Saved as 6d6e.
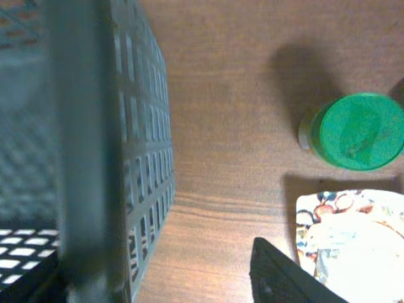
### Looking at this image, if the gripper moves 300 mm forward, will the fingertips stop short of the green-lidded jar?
No.

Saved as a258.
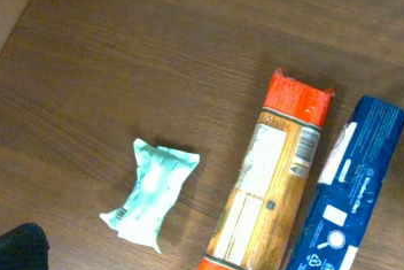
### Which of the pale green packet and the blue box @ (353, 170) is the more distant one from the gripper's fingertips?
pale green packet

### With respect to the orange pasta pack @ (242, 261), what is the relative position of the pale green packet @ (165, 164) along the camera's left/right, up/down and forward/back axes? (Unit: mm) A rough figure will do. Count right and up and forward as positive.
-94, +99, +43

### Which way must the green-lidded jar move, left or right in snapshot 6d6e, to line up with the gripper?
left

